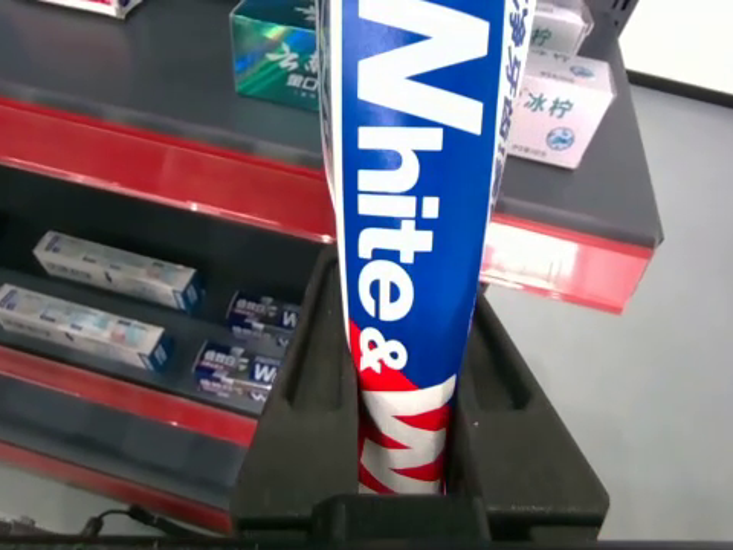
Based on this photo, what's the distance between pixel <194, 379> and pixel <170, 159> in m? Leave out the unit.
0.496

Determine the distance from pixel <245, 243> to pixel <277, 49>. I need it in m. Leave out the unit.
0.585

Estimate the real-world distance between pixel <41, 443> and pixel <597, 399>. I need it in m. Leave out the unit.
1.325

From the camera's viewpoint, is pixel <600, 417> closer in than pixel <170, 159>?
Nope

